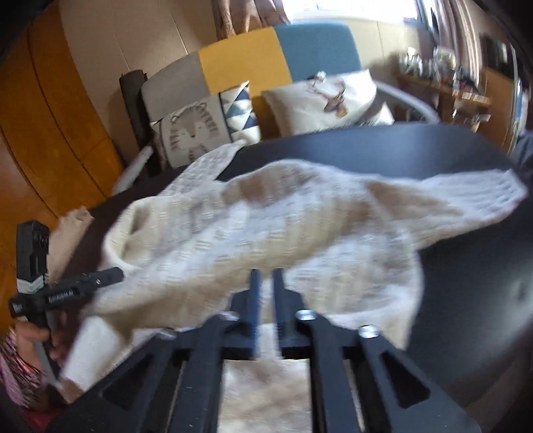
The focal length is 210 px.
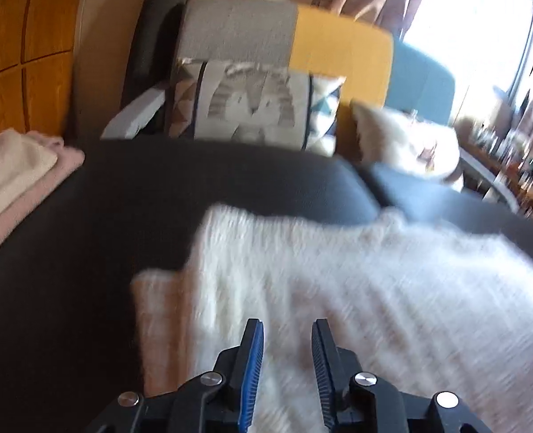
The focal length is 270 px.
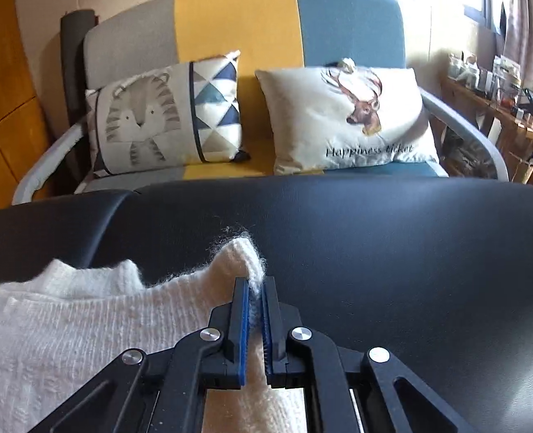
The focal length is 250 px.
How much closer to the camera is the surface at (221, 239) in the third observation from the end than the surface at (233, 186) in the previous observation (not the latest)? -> 2.9 inches
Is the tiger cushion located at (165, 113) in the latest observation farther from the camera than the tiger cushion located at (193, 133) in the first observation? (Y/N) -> N
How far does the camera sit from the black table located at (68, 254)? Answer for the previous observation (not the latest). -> Approx. 7.5 inches
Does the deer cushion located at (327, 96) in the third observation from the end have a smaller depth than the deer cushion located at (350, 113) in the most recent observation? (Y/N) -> N
